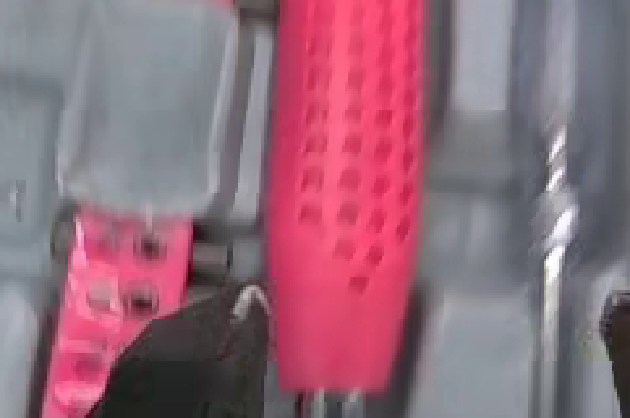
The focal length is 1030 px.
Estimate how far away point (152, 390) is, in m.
0.08
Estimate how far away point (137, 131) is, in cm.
14.0
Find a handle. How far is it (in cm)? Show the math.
Pixel: (346, 155)
Endpoints: (278, 41), (424, 50)
Size in pixels = sqrt((424 - 278)**2 + (50 - 41)**2) = 146 px
Physical size ~ 2.1 cm
Depth = focal length * physical size / size in pixels = 1030 * 2.1 / 146 = 14.8 cm
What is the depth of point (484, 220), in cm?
15.2
